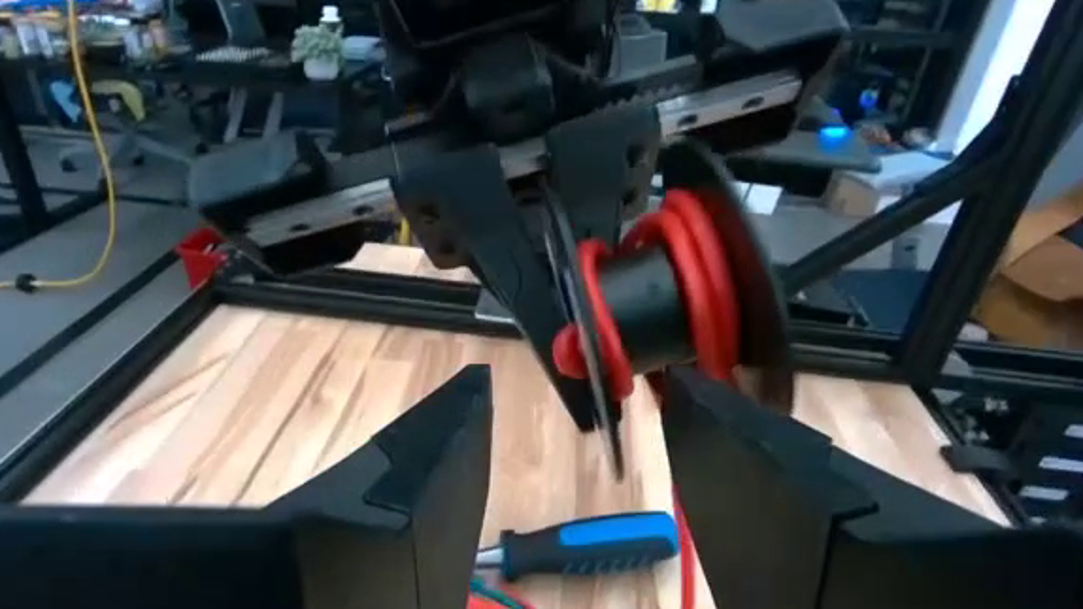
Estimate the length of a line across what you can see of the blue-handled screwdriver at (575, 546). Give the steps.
Physical size: about 3.3 cm
Endpoints: (572, 520), (580, 574)
Size in pixels = sqrt((580 - 572)^2 + (574 - 520)^2) = 55 px
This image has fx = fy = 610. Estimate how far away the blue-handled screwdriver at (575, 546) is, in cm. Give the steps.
Depth = focal length * physical size / size in pixels = 610 * 3.3 / 55 = 36.6 cm
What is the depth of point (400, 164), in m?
0.161
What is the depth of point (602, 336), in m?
0.134
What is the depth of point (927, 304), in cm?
57.7
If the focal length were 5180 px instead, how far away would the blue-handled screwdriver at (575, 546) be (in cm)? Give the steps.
Depth = focal length * physical size / size in pixels = 5180 * 3.3 / 55 = 310.8 cm
